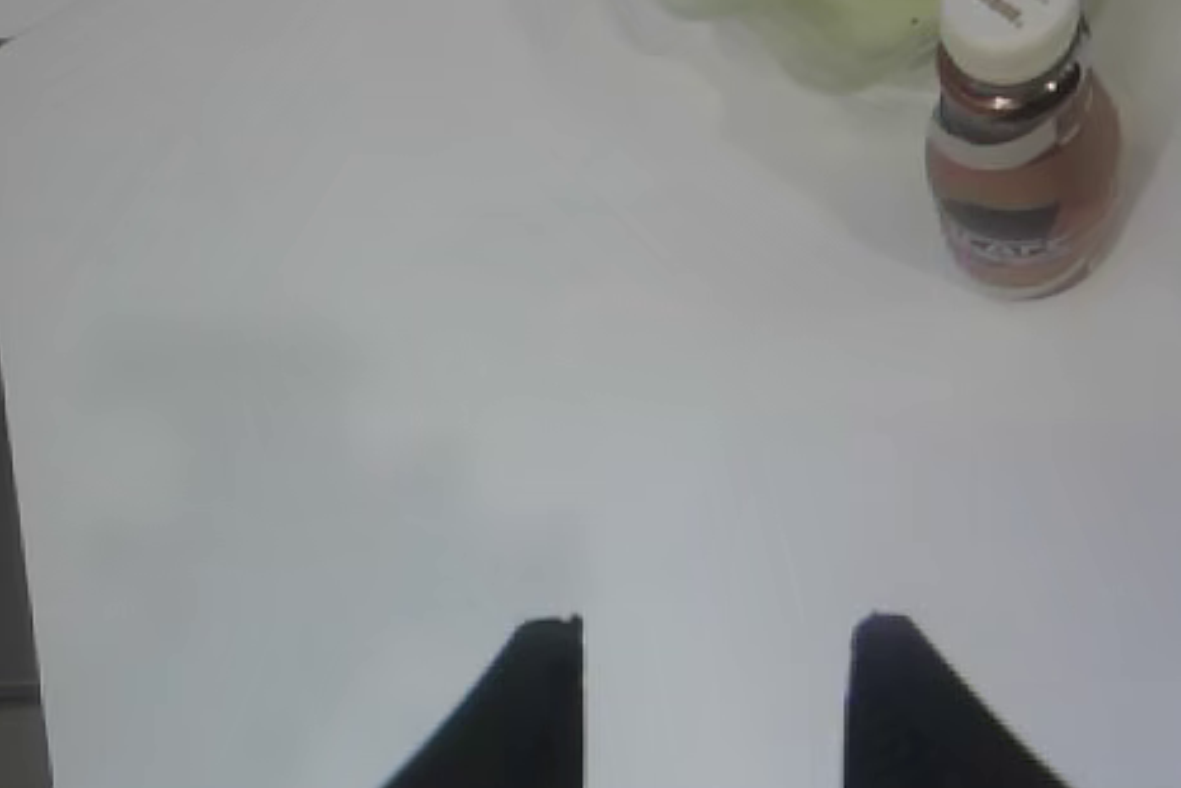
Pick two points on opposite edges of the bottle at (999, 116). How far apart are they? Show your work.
Actual size ≈ 5.2 cm
Opposite edges: (933, 116), (1116, 116)
Size in pixels = 1116 - 933 = 183 px
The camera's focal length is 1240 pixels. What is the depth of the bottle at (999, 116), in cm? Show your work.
Depth = focal length × actual size / size in pixels = 1240 × 5.2 / 183 = 35.2 cm
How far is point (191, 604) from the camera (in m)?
0.514
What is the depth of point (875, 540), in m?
0.434
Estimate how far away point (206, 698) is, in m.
0.502
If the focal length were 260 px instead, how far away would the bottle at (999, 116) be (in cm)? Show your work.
Depth = focal length × actual size / size in pixels = 260 × 5.2 / 183 = 7.4 cm
